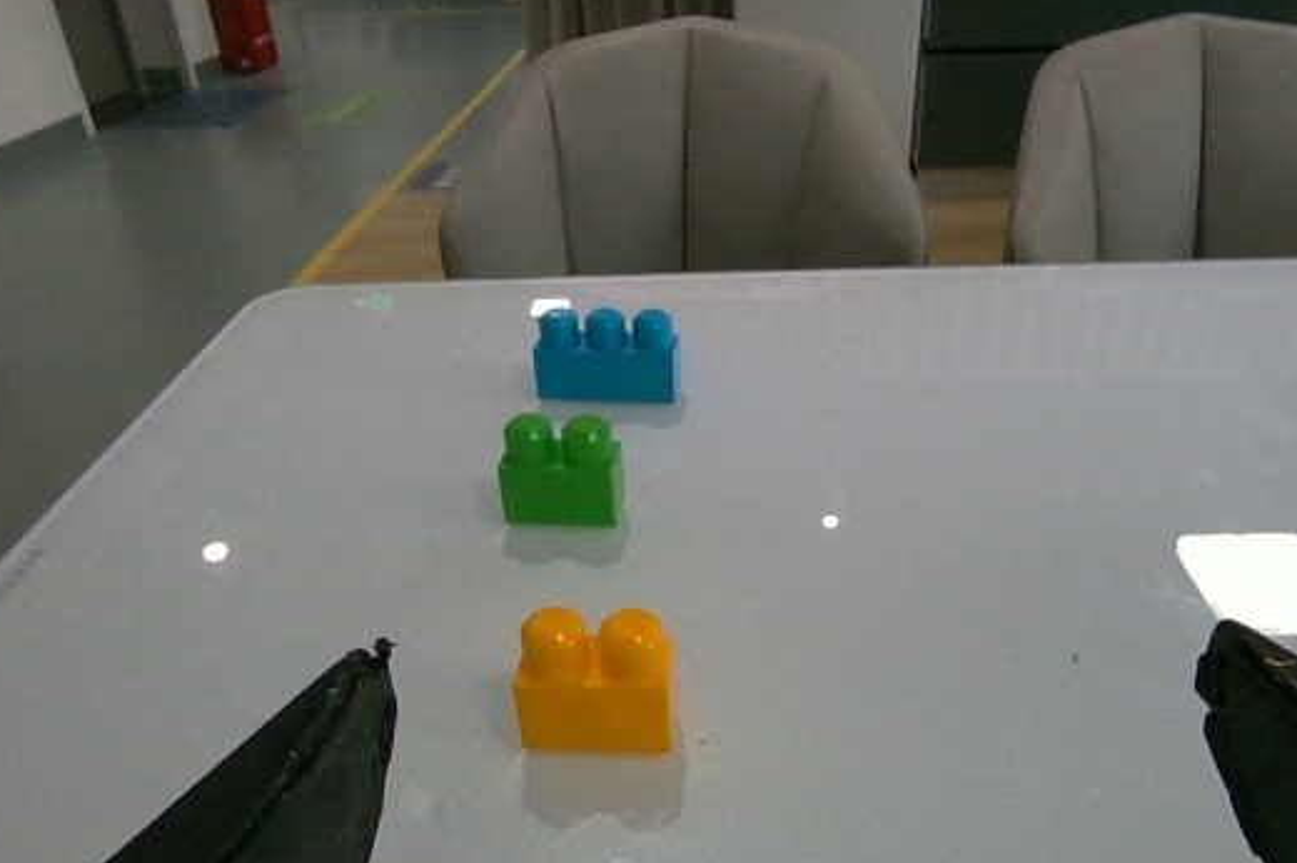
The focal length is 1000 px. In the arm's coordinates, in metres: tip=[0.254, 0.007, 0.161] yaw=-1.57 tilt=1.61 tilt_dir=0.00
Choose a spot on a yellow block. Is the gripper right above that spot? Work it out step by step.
Yellow block: pixel (594, 679)
Going straight down, the gripper lands: below the picture
Offset right in the picture ≈ -0.038 m
Offset up in the picture ≈ 0.228 m
Picture right, in the arm's axes = (cos(yaw), sin(yaw)) = (cos(-1.57), sin(-1.57)) = (0.001, -1.000)
Picture up, in the arm's axes = (-sin(yaw), cos(yaw)) = (1.000, 0.001)
Move = offset right * picture right + offset up * picture up = -0.038 * (0.001, -1.000) + 0.228 * (1.000, 0.001) = (0.228, 0.038) m
New position = tip + move = (0.254, 0.007) + (0.228, 0.038) = (0.482, 0.045) m
Length of the move = sqrt(0.228^2 + 0.038^2) = 0.231 m
Lined up (within 0.02 m)? 0.231 >= 0.02, so no
